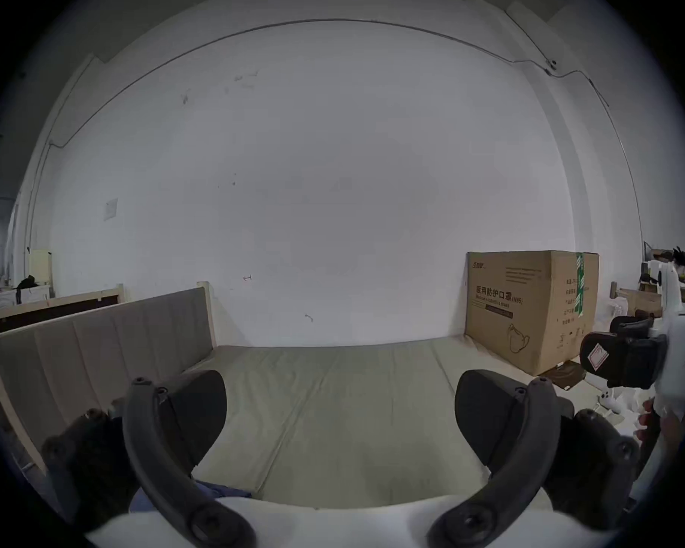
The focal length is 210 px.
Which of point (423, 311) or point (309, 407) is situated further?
point (423, 311)

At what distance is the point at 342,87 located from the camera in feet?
3.325

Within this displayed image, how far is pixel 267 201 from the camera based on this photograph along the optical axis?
105.4 centimetres

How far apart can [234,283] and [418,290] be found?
3.325 feet

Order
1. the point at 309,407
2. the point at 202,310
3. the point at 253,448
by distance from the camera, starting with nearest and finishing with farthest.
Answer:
the point at 253,448
the point at 309,407
the point at 202,310

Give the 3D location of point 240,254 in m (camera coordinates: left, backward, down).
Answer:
(0.551, -1.067, -0.105)

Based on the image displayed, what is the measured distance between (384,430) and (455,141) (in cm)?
151.4

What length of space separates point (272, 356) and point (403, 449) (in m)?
0.763

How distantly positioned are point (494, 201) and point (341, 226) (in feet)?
3.312

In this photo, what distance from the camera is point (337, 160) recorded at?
1.053 metres

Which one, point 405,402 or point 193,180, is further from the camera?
point 193,180

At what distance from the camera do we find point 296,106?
1015mm

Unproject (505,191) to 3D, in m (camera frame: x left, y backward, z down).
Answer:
(-1.099, -1.093, -0.556)

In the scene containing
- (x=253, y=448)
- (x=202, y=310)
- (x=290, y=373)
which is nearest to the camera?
(x=253, y=448)

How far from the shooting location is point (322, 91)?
1013mm

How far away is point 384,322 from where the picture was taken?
1.119 m

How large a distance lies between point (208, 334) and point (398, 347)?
1037 mm

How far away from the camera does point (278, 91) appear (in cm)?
100.0

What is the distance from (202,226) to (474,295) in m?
1.606

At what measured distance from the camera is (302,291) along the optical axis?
109.4 centimetres

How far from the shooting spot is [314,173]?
1.054m

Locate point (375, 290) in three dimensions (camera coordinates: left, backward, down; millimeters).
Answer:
(-175, -1108, 88)

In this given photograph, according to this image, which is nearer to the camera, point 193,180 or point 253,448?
point 253,448
